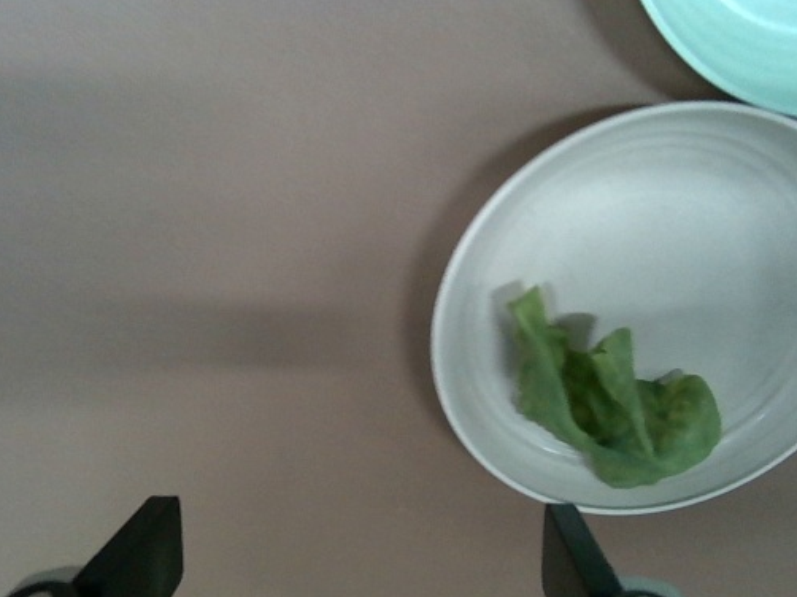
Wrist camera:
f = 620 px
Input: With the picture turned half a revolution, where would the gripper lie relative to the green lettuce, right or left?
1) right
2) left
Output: 1
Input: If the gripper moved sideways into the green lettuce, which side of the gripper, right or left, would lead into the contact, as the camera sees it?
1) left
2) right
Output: 2
